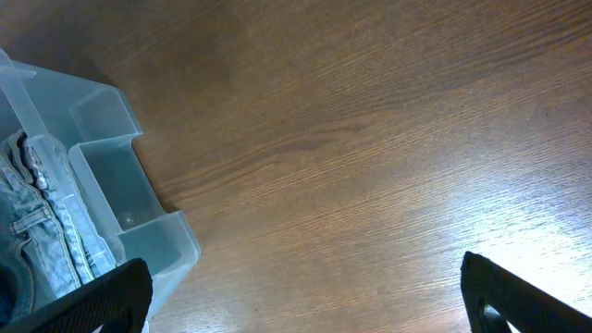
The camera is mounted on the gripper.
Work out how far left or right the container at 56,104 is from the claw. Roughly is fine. 26 cm left
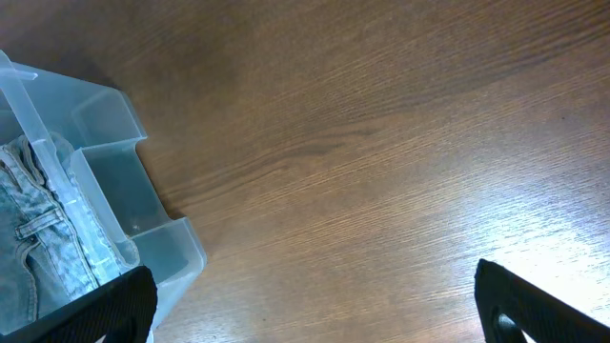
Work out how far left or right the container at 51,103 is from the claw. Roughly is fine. 25 cm left
